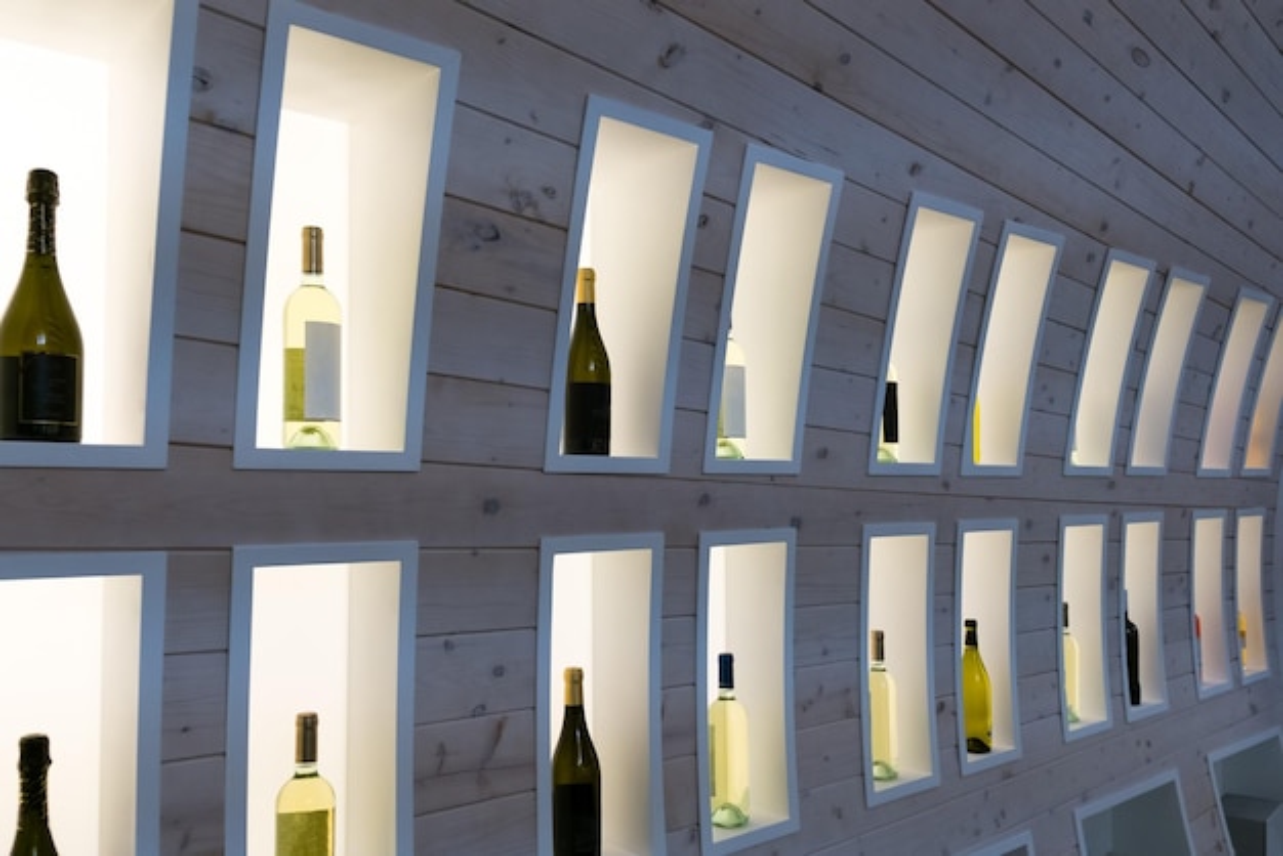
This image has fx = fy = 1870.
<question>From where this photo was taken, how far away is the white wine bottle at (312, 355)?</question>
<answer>Around 2.660 m</answer>
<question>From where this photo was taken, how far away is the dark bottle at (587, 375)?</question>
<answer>Around 3.066 m</answer>
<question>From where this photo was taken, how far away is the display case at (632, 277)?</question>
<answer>Around 3.069 m</answer>
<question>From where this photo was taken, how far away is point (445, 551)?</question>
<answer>Around 2.705 m</answer>
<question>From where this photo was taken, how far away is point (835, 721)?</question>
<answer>Around 3.350 m</answer>
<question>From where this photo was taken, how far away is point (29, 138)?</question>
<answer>Around 2.525 m</answer>
